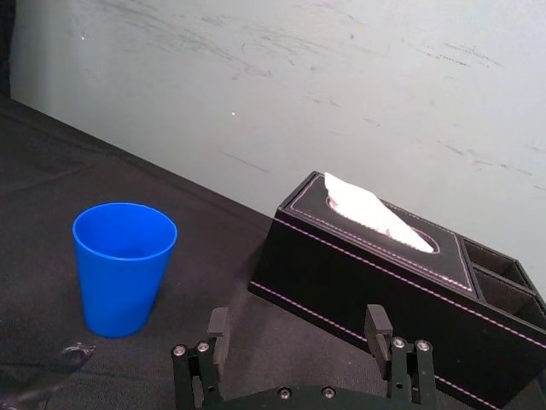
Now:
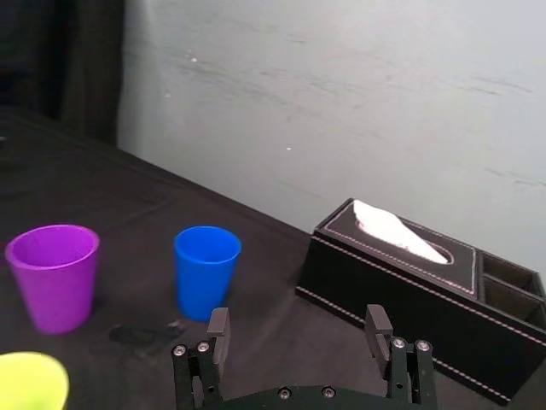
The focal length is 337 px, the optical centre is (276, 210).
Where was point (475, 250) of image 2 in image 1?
[456, 236]
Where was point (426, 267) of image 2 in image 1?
[413, 258]
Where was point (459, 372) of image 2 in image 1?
[445, 381]
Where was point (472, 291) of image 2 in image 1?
[469, 288]
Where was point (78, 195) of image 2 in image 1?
out of view
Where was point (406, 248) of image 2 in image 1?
[388, 233]
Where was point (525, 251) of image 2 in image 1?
[476, 233]
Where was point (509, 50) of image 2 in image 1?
[482, 16]
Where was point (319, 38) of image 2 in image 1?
out of view
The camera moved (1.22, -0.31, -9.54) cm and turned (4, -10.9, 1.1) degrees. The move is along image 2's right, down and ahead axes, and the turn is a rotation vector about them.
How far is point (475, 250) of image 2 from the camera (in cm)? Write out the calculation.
Same point in image 1: (456, 236)
Lens distortion: small
Without the rotation = (456, 236) rotated by (-4, 10.9, -1.1) degrees = (552, 260)
Shift in x = 552 - 475 = 77 px
Pixels from centre = 552 - 276 = 276 px
Depth = (focal length × move right - pixels from centre × move ahead) / shift = (337 × 1.22 - 276 × (-9.54)) / 77 = (411.14 - (-2633.04)) / 77 = 3044.18 / 77 = 39.5 cm
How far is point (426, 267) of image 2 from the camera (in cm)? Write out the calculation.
Same point in image 1: (413, 258)
Lens distortion: small
Without the rotation = (413, 258) rotated by (-4, 10.9, -1.1) degrees = (499, 285)
Shift in x = 499 - 426 = 73 px
Pixels from centre = 499 - 276 = 223 px
Depth = (focal length × move right - pixels from centre × move ahead) / shift = (337 × 1.22 - 223 × (-9.54)) / 73 = (411.14 - (-2127.42)) / 73 = 2538.56 / 73 = 34.8 cm
